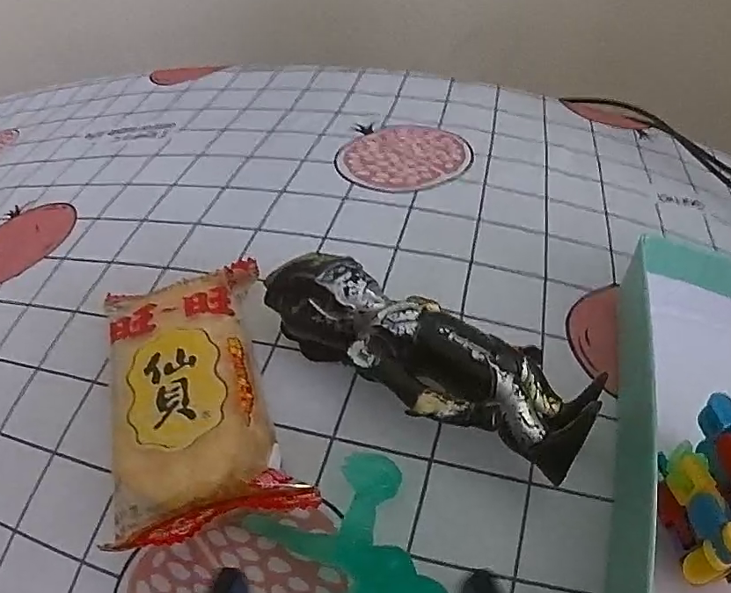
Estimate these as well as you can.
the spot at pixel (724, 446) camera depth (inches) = 4.3
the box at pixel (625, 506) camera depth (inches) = 4.9
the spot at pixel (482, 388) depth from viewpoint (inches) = 5.3
